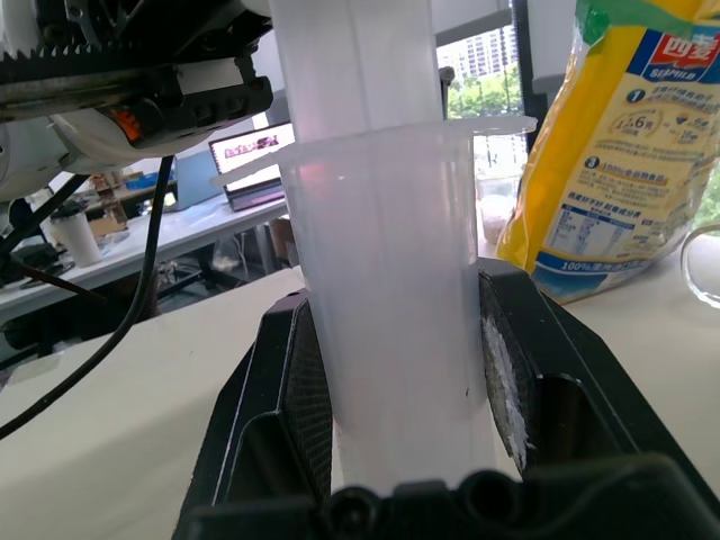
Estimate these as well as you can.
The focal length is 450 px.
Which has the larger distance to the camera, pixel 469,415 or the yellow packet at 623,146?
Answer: When pixel 469,415 and the yellow packet at 623,146 are compared by camera distance, the farther is the yellow packet at 623,146.
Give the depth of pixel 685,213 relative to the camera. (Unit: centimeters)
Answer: From where the picture was taken, pixel 685,213 is about 35.0 cm away.
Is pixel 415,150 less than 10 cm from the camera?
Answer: Yes
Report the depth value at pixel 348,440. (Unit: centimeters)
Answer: Looking through the camera, pixel 348,440 is about 9.1 cm away.
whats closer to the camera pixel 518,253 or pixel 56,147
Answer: Out of pixel 518,253 and pixel 56,147, closest to the camera is pixel 56,147.
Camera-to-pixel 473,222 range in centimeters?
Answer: Looking through the camera, pixel 473,222 is about 8.1 cm away.
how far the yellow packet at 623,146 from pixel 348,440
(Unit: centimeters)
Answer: The actual distance between the yellow packet at 623,146 and pixel 348,440 is close to 28.9 cm.
